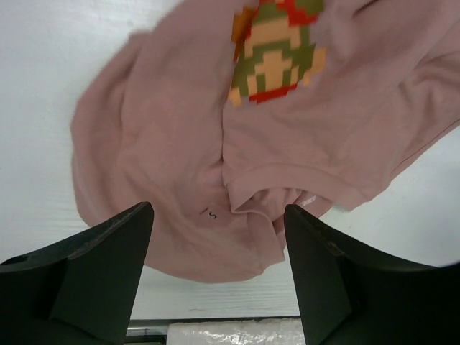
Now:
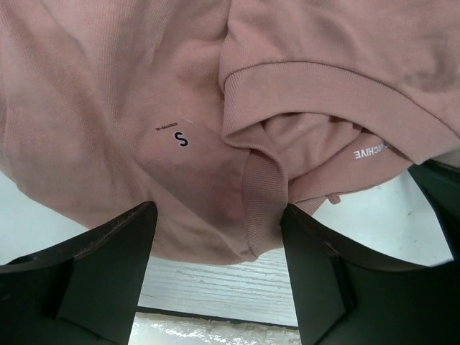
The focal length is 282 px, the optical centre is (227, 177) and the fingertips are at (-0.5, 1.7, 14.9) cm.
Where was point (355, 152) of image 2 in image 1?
[301, 203]
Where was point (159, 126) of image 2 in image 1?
[200, 211]
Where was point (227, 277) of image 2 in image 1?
[247, 288]
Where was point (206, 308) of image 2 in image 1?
[237, 312]
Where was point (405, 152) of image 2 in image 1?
[328, 198]
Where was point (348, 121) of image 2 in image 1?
[293, 188]
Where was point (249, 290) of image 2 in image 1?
[262, 295]
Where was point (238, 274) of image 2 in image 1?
[253, 285]
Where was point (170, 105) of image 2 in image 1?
[203, 199]
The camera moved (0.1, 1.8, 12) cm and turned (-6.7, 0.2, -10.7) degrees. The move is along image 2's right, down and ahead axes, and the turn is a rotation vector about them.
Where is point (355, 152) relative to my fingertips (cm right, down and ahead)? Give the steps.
Same point in image 1: (301, 203)
Lens distortion: small
Without the rotation = (301, 203) rotated by (6.7, -0.2, 10.7) degrees = (296, 183)
Shift in x = 296 - 355 = -59 px
Pixels from centre = 296 - 227 = 69 px
Depth = (focal length · move right - pixels from centre · move ahead) / shift = (282 · 0.1 - 69 · 12) / (-59) = (28.2 - 828) / (-59) = -799.8 / (-59) = 13.6 cm
Right of the camera = (x - centre x) · depth / focal length = (355 - 227) · 13.6 / 282 = 6.2 cm
Down from the camera = (y - centre y) · depth / focal length = (152 - 177) · 13.6 / 282 = -1.2 cm
From the fingertips = (right, down, depth) - fingertips = (6.2, -1.2, 13.6) - (-0.5, 1.7, 14.9) = (6.7, -2.9, -1.3) cm
Between the fingers? no
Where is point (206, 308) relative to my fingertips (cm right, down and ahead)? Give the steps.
Same point in image 1: (237, 312)
Lens distortion: small
Without the rotation = (237, 312) rotated by (6.7, -0.2, 10.7) degrees = (214, 273)
Shift in y = 273 - 308 = -35 px
Pixels from centre = 273 - 177 = 96 px
Depth = (focal length · move down - pixels from centre · move ahead) / shift = (282 · 1.8 - 96 · 12) / (-35) = (507.6 - 1152) / (-35) = -644.4 / (-35) = 18.4 cm
Right of the camera = (x - centre x) · depth / focal length = (206 - 227) · 18.4 / 282 = -1.4 cm
Down from the camera = (y - centre y) · depth / focal length = (308 - 177) · 18.4 / 282 = 8.5 cm
From the fingertips = (right, down, depth) - fingertips = (-1.4, 8.5, 18.4) - (-0.5, 1.7, 14.9) = (-0.9, 6.8, 3.5) cm
Between the fingers? no
